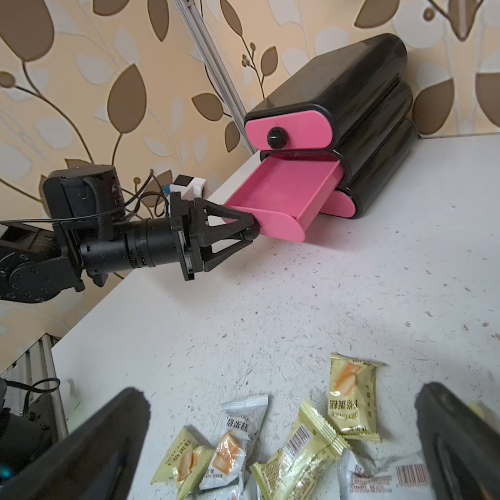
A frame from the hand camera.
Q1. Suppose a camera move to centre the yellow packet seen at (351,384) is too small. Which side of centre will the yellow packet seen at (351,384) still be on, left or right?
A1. right

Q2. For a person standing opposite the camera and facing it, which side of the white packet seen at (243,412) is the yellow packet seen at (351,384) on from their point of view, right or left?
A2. left

